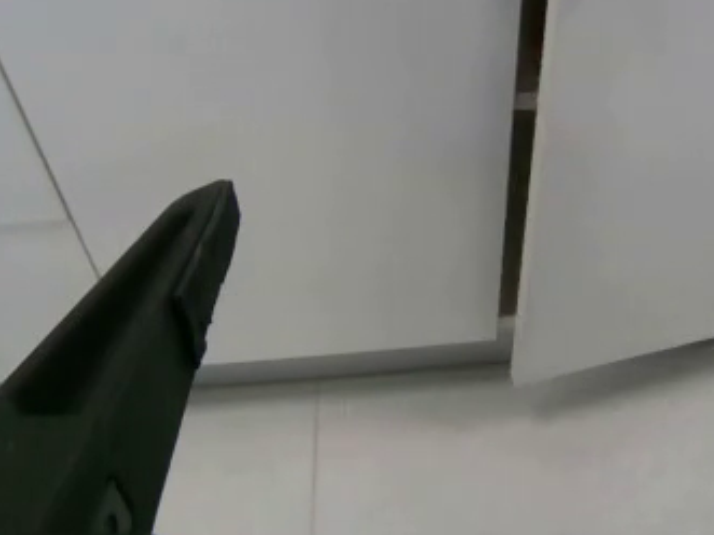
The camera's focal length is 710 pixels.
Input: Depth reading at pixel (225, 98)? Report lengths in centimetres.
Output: About 57 centimeters.
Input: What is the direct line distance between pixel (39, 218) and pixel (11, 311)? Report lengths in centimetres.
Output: About 13 centimeters.
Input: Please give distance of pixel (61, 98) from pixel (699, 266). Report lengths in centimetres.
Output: About 59 centimeters.
